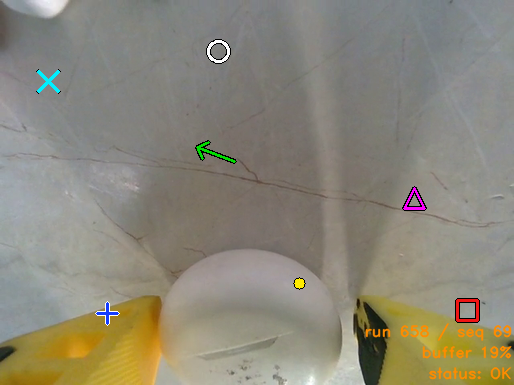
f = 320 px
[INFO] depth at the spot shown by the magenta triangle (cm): 7.9
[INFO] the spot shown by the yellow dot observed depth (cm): 7.8
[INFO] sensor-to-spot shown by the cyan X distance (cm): 7.4
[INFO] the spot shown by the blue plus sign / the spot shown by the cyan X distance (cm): 5.8
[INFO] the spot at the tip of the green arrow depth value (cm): 7.8
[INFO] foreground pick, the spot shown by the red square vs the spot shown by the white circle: spot shown by the white circle
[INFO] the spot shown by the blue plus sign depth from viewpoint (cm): 7.8
